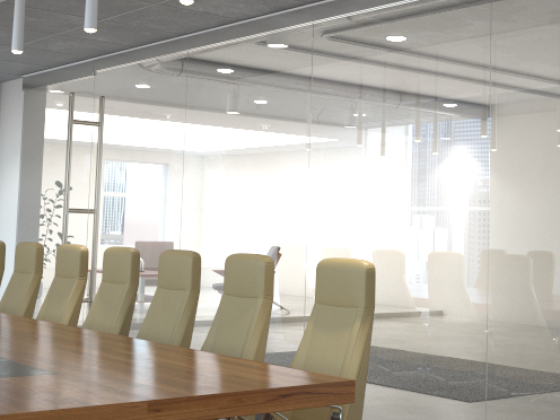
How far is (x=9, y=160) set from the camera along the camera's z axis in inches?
536

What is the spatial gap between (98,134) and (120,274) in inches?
178

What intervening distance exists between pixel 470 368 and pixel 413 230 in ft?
3.65

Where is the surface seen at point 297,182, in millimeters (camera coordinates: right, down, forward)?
(152, -239, 8604)

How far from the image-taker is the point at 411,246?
24.5 ft

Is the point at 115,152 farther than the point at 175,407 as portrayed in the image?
Yes

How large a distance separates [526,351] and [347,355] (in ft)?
5.93

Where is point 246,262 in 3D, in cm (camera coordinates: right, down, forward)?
(-20, 31, 609)

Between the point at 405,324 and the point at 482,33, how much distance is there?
2227 millimetres

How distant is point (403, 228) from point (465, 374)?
120cm

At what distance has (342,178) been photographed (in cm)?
814

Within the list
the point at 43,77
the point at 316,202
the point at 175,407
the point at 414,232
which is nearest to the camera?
the point at 175,407

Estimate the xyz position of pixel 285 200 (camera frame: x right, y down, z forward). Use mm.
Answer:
(47, -86, 8733)

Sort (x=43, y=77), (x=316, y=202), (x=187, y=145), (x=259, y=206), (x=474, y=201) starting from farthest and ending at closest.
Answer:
(x=43, y=77), (x=187, y=145), (x=259, y=206), (x=316, y=202), (x=474, y=201)

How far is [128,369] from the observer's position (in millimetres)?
4668

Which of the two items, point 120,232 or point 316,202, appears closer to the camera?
point 316,202

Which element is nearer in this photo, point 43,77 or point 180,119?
point 180,119

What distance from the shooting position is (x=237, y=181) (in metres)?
9.32

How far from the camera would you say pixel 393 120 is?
7.68 m

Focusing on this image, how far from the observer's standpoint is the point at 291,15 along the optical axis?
28.6 feet

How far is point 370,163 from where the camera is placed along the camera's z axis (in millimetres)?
7873

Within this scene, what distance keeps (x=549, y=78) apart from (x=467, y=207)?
1103 millimetres

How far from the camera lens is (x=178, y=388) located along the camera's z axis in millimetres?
4133
